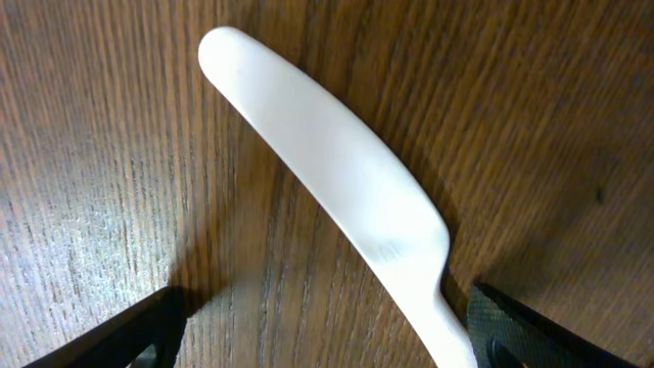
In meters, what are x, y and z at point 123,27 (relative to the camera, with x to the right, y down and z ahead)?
(-0.042, -0.032, 0.068)

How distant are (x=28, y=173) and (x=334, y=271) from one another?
0.266 feet

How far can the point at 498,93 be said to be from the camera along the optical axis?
0.239ft

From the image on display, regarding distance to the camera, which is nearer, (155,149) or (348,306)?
(155,149)

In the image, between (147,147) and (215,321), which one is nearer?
(147,147)

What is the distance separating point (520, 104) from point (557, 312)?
6.7cm

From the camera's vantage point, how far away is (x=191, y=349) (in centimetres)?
10.5

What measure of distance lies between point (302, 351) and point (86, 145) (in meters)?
0.08

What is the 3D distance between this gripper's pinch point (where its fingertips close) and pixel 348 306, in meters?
0.008

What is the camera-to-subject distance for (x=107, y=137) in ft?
0.25

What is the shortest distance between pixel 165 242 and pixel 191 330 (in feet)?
0.11

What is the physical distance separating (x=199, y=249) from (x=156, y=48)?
0.166 ft

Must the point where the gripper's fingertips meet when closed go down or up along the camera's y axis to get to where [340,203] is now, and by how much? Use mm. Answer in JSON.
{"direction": "up", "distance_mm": 29}

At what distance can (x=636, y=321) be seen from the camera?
0.10 meters

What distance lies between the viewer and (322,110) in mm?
73

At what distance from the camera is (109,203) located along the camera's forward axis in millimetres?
84

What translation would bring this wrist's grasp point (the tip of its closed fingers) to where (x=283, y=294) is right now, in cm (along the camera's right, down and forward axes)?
(-1.2, -0.2, 0.1)

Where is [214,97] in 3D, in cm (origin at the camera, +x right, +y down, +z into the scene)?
(-2.5, -1.9, 7.3)

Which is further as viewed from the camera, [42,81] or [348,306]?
[348,306]

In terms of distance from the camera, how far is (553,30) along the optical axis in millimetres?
68

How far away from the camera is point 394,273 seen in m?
0.09

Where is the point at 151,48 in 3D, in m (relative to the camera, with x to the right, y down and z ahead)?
(-0.037, -0.029, 0.069)

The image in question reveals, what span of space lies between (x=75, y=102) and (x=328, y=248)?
0.07 meters

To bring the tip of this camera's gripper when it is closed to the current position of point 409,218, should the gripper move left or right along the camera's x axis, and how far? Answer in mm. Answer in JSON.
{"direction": "right", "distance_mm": 21}

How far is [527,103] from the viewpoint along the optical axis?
74mm
